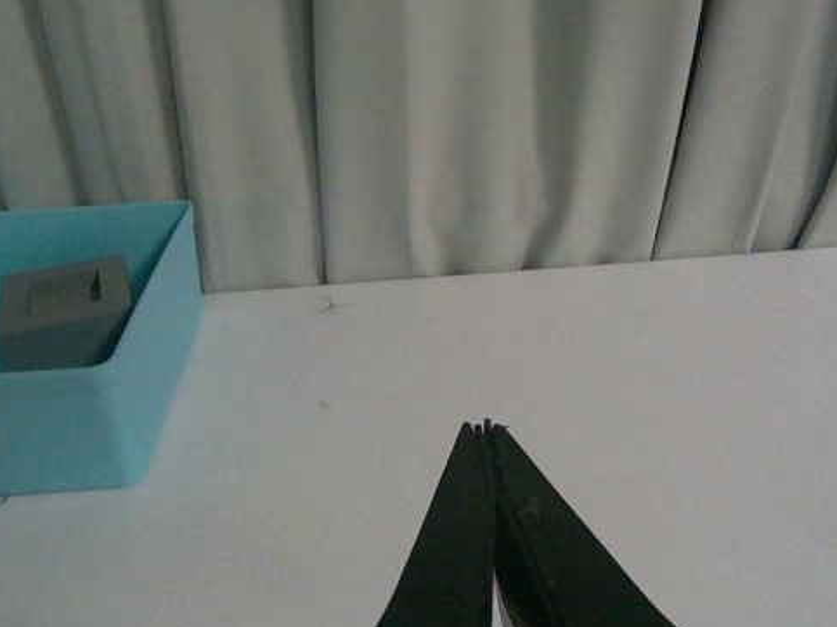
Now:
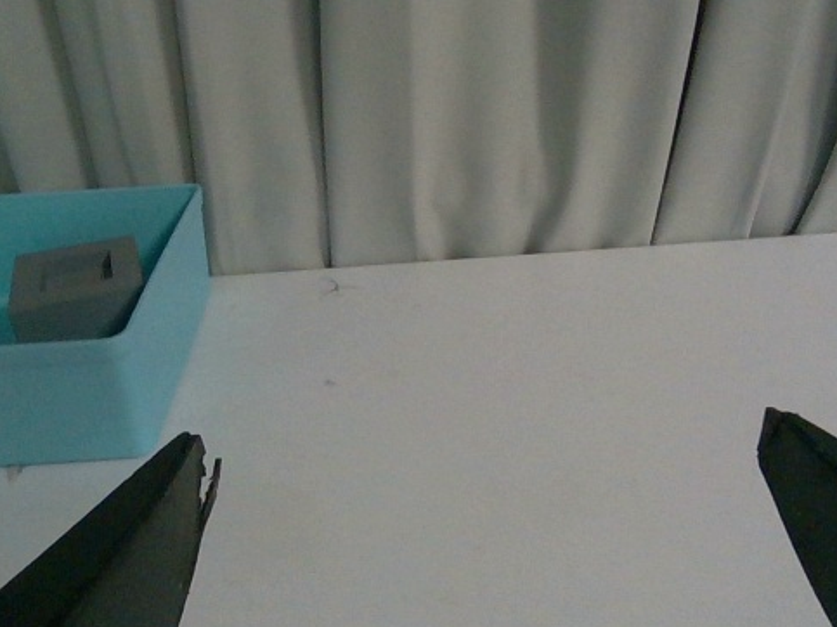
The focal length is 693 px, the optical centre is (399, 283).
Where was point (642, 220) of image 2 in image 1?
[642, 235]
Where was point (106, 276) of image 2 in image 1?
[94, 297]
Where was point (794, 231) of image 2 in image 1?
[796, 245]
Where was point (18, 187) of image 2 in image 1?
[4, 203]
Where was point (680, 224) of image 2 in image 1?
[680, 239]
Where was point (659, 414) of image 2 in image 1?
[662, 439]
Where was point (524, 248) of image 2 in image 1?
[522, 264]
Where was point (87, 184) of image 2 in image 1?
[75, 200]
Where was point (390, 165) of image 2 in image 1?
[386, 180]
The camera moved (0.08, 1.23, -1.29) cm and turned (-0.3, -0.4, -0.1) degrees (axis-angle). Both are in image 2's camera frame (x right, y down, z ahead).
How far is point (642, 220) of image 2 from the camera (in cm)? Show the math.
Match in image 1: (642, 235)
Lens distortion: small
Corrected for the turn = (642, 235) rotated by (0.3, 0.4, 0.1) degrees = (648, 232)
Shift in y = 232 − 220 = 12 px
Pixels from centre = 232 − 283 = -51 px
Depth = (focal length × move down − pixels from centre × move ahead) ÷ shift = (693 × 1.23 − (-51) × (-1.29)) ÷ 12 = (852.39 − 65.79) ÷ 12 = 786.6 ÷ 12 = 65.5 cm
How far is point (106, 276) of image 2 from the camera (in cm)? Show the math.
Match in image 1: (94, 297)
Lens distortion: small
Corrected for the turn = (94, 297) rotated by (0.3, 0.4, 0.1) degrees = (100, 293)
Shift in y = 293 − 276 = 17 px
Pixels from centre = 293 − 283 = 10 px
Depth = (focal length × move down − pixels from centre × move ahead) ÷ shift = (693 × 1.23 − 10 × (-1.29)) ÷ 17 = (852.39 − (-12.9)) ÷ 17 = 865.29 ÷ 17 = 50.9 cm
